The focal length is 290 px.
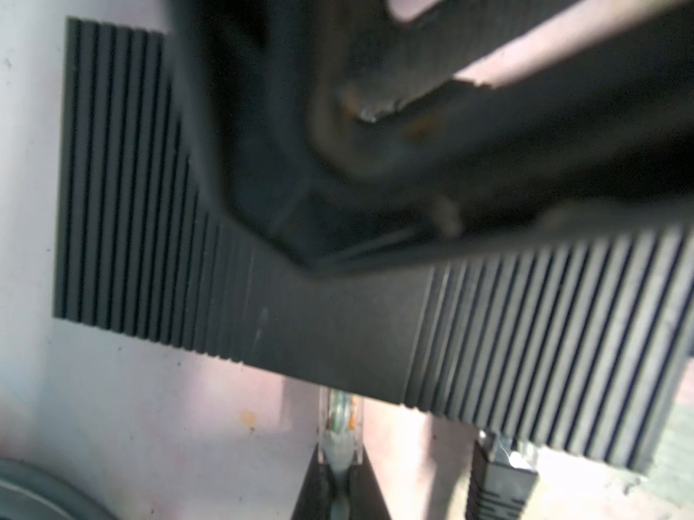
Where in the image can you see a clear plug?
(341,423)

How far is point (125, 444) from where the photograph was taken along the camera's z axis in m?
0.101

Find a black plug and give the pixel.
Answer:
(500, 481)

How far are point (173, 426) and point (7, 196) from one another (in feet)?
0.315

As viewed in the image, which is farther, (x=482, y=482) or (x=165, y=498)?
(x=165, y=498)

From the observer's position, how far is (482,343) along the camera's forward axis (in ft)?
0.201

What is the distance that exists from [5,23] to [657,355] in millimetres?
197

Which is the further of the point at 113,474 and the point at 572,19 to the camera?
the point at 113,474

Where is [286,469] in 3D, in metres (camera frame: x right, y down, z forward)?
(-0.021, 0.068, 0.096)

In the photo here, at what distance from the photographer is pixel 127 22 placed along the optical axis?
0.305 feet

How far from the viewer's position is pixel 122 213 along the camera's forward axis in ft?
0.204

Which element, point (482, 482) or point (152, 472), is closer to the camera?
point (482, 482)

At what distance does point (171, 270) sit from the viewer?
0.063 m

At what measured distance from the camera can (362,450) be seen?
0.081 metres

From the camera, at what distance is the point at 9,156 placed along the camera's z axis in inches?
3.91

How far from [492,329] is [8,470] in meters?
0.183

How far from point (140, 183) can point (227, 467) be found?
0.092m

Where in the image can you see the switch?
[337, 323]

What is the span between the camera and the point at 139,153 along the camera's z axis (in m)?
0.062

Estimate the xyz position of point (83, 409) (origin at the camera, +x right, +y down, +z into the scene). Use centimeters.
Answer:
(-9.9, 5.2, 10.2)
